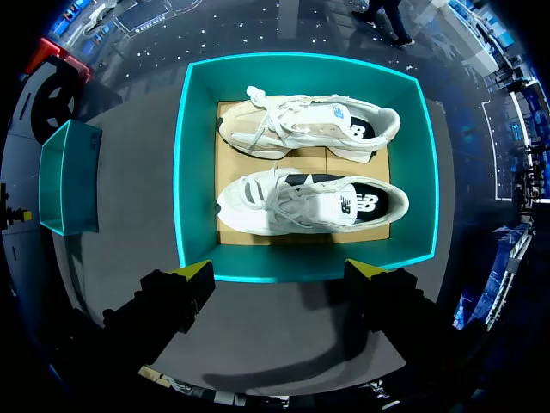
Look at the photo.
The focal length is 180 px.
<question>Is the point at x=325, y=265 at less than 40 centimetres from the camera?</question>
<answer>Yes</answer>
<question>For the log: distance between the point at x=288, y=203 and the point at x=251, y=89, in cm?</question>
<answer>Somewhere around 17.5 centimetres.</answer>
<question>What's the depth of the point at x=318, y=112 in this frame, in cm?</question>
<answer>That's 23.6 centimetres.</answer>
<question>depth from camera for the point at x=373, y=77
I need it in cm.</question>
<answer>Looks like 22.0 centimetres.</answer>
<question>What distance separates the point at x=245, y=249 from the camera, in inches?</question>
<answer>12.0 inches, roughly.</answer>
